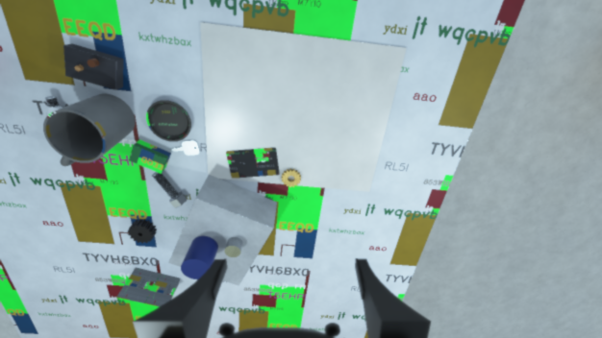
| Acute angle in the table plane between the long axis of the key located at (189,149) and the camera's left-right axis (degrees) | 6° |
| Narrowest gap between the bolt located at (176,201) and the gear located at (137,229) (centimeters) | 7.5 cm |
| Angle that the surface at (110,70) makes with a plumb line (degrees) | 90° |
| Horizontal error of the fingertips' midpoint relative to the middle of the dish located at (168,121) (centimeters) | 20.8 cm |
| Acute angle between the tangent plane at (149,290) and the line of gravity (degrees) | 0° |
